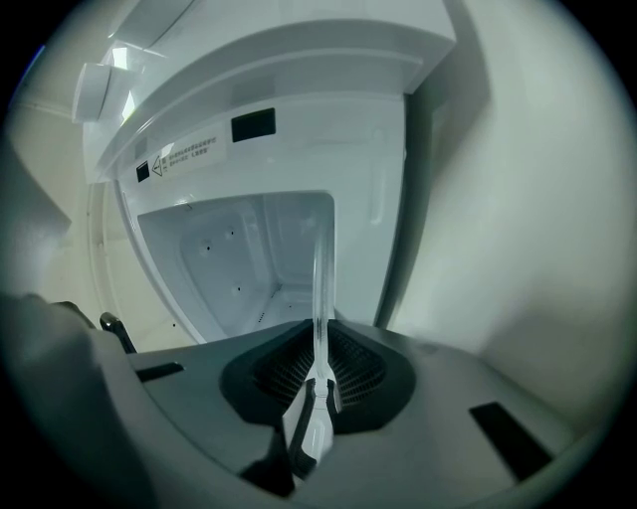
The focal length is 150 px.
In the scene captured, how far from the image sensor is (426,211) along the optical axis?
71 millimetres

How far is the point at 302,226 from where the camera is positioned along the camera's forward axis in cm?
35.0

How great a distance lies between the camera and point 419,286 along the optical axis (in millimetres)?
80

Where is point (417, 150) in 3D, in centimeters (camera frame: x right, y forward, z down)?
(5.6, 6.8, -5.8)

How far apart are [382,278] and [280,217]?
12.14 inches

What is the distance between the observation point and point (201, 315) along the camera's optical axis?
0.164 m

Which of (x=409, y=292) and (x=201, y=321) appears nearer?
(x=409, y=292)

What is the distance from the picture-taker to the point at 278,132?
5.2cm

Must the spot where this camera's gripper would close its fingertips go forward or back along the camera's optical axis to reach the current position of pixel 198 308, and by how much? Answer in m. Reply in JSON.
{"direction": "forward", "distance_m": 0.054}

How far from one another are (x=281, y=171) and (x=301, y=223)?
11.44 inches

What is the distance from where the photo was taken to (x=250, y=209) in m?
0.301

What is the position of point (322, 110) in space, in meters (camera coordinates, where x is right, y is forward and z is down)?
(0.001, 0.047, -0.056)

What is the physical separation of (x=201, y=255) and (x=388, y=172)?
0.245 metres

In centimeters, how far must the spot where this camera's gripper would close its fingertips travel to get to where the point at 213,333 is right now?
18.4

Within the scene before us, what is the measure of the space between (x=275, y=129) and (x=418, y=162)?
0.254 feet

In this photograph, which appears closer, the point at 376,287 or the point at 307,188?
the point at 307,188

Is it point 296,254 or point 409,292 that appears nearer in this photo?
point 409,292

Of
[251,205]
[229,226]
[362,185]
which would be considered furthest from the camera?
[251,205]

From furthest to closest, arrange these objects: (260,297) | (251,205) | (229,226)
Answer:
(260,297)
(251,205)
(229,226)

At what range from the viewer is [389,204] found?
62mm

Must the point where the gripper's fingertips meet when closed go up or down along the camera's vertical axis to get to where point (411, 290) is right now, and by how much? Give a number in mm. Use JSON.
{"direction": "up", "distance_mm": 27}

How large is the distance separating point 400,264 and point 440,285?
0.041 metres

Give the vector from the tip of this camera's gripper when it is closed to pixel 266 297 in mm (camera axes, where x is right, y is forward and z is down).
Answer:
(-132, 261, 69)

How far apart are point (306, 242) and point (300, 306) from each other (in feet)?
0.554

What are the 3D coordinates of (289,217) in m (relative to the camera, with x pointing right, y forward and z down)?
(-0.072, 0.343, -0.079)

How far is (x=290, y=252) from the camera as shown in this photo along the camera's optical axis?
389 mm

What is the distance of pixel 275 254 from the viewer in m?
0.394
